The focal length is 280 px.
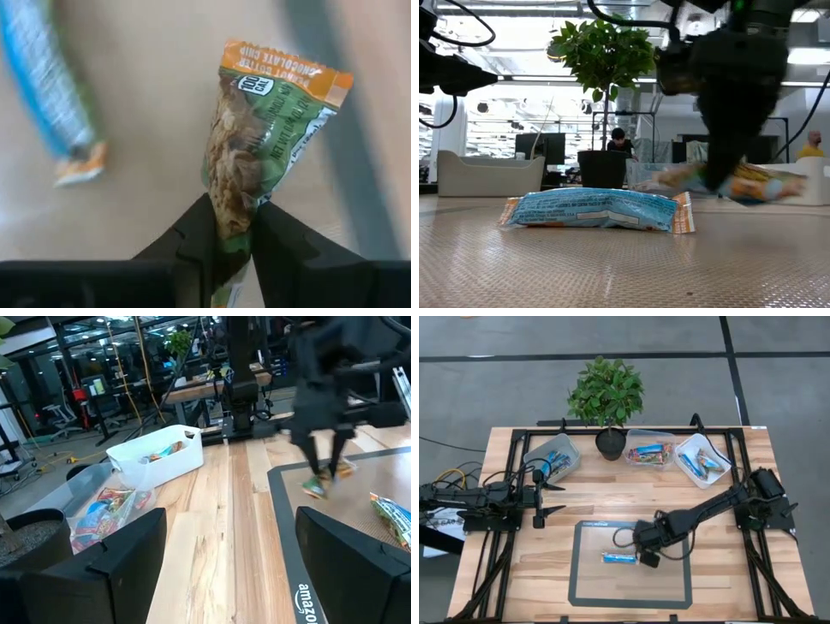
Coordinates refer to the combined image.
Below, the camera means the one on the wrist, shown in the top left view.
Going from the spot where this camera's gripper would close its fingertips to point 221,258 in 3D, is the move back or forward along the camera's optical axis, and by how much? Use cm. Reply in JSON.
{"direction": "back", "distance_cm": 2.2}

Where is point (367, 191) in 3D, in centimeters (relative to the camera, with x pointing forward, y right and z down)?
(14.4, 8.4, 2.0)

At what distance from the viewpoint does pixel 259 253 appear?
88mm

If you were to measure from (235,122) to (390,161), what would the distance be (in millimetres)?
101

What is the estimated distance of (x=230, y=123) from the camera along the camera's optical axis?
0.297ft

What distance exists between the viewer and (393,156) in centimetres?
14.2

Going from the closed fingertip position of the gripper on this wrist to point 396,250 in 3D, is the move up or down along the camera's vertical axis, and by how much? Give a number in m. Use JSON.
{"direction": "down", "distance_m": 0.032}

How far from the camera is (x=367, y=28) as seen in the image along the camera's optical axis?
13.9 cm

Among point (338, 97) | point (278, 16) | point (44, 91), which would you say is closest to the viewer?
point (338, 97)

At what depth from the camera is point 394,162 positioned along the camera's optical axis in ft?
0.47

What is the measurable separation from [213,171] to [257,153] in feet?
0.05

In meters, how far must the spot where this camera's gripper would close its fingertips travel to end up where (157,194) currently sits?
0.05

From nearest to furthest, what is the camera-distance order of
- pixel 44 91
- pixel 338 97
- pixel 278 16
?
pixel 338 97 < pixel 44 91 < pixel 278 16

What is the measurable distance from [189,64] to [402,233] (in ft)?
0.47

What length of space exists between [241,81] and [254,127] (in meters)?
0.02

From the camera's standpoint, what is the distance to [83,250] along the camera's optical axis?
154 mm

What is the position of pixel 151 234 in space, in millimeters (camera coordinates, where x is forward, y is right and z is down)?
(151, -29, 44)

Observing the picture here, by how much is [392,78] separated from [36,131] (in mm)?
190

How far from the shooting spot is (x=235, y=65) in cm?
9.5

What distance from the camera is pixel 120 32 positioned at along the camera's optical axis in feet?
0.48

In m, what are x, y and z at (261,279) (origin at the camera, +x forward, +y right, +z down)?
(0.086, 0.018, 0.039)

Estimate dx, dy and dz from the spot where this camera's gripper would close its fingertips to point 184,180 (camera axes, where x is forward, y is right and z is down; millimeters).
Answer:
(39, -21, -5)

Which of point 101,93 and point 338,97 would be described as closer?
point 338,97

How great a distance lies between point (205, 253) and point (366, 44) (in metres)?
0.14

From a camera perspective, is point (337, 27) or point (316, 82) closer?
point (316, 82)

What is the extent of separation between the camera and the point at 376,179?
14.3 cm

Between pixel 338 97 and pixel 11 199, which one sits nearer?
pixel 338 97
